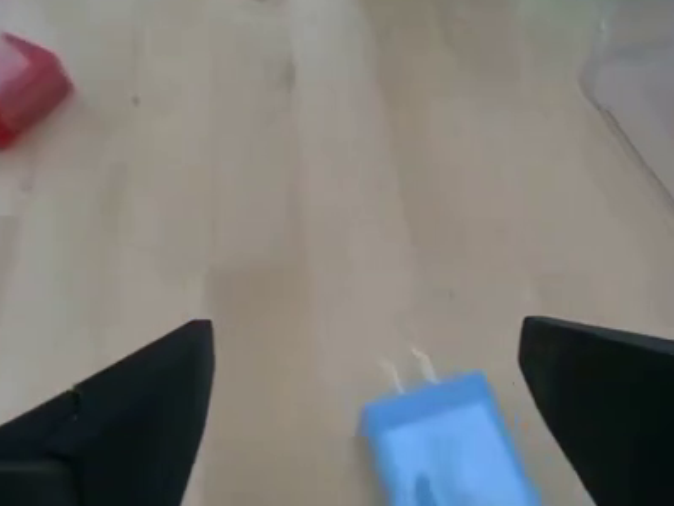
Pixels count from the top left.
(1) Depth of the spot at pixel (370, 44) from the viewer? Use a full sentence.
Solution: In this image, the depth of the spot at pixel (370, 44) is roughly 0.330 meters.
(2) Which is the far one, the blue block at (454, 489) or the spot at pixel (522, 99)? Use a full sentence.
Solution: Of the blue block at (454, 489) and the spot at pixel (522, 99), the one sitting further away is the spot at pixel (522, 99).
(3) What's the distance to the spot at pixel (43, 214) from the camera position? Use a full sentence.
Solution: The z-distance from the camera to the spot at pixel (43, 214) is 0.270 meters.
(4) Measure the straight-line distance from the spot at pixel (522, 99) to the spot at pixel (370, 44). Use a full sentence.
Solution: The actual distance between the spot at pixel (522, 99) and the spot at pixel (370, 44) is close to 0.094 meters.
(5) Compute the depth of the spot at pixel (248, 416) in camera coordinates. Use a full sentence.
Solution: Seen from the camera, the spot at pixel (248, 416) lies at a depth of 0.215 meters.
(6) Tell me the distance from the viewpoint to the spot at pixel (404, 95). Use a full sentence.
Solution: Seen from the camera, the spot at pixel (404, 95) lies at a depth of 0.306 meters.
(7) Which is at a greater distance from the camera, the spot at pixel (109, 483) or the spot at pixel (321, 264)? Use a full sentence.
Solution: Of the spot at pixel (109, 483) and the spot at pixel (321, 264), the one with the larger depth is the spot at pixel (321, 264).
